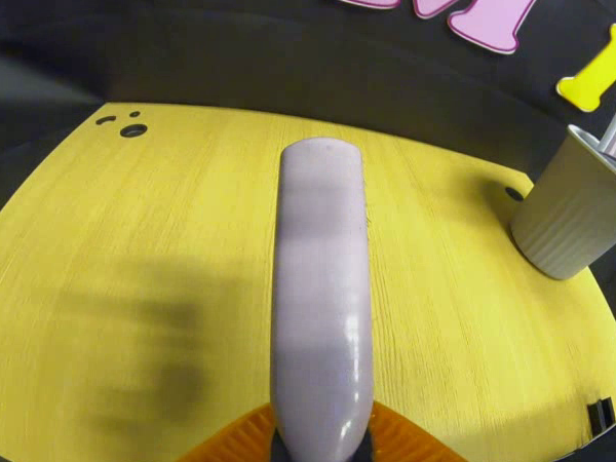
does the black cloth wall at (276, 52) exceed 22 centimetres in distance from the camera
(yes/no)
Yes
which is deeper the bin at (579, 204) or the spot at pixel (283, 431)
The bin at (579, 204) is farther.
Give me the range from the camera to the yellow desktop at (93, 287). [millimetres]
It's roughly 320 millimetres from the lens.
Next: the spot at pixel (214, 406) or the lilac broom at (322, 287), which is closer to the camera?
The lilac broom at (322, 287) is closer to the camera.
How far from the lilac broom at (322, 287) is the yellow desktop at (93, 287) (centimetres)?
Straight line: 33.0 centimetres.
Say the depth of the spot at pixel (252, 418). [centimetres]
I'd say 11.1 centimetres.
